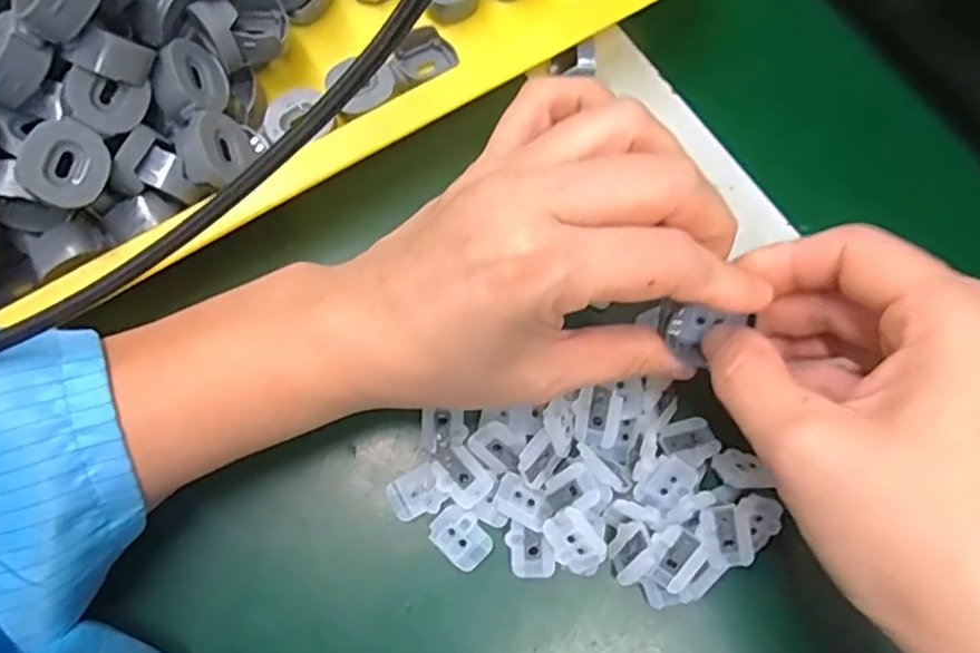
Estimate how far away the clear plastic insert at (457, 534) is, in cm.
23.7
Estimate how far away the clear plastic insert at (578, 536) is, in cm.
22.9
